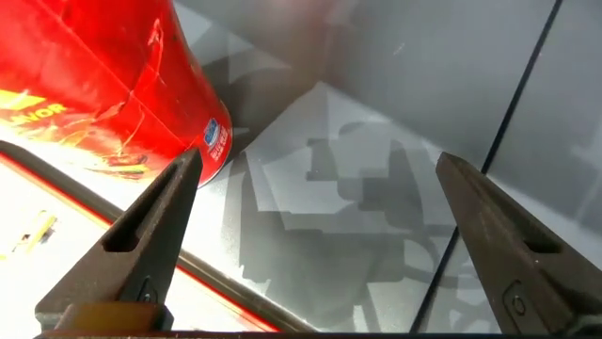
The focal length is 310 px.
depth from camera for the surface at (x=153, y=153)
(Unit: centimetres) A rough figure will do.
approximately 12 cm
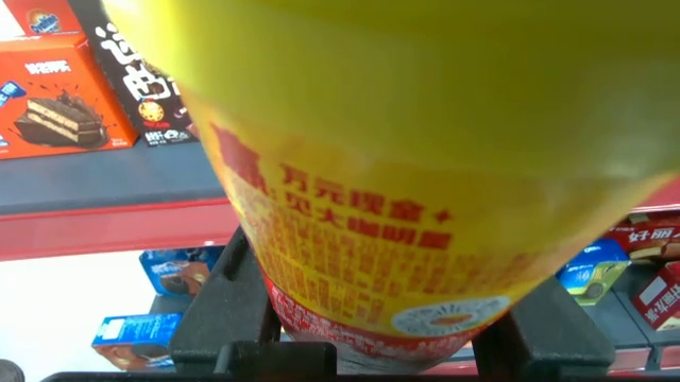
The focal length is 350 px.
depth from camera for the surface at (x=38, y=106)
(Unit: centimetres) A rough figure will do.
approximately 30 cm
